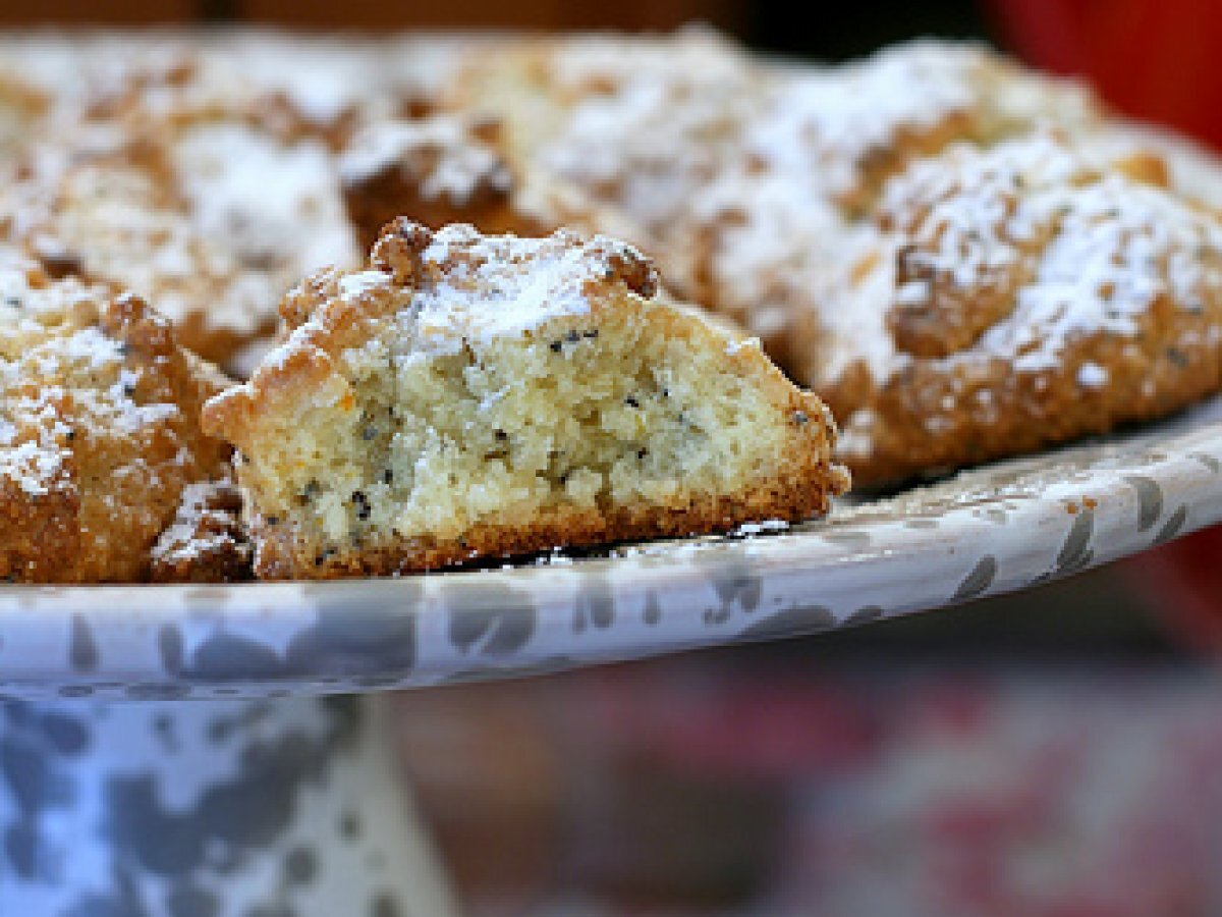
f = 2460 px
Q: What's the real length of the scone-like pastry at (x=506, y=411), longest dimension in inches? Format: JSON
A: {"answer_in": 2.8}
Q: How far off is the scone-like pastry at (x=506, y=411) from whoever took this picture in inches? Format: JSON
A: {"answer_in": 10.9}
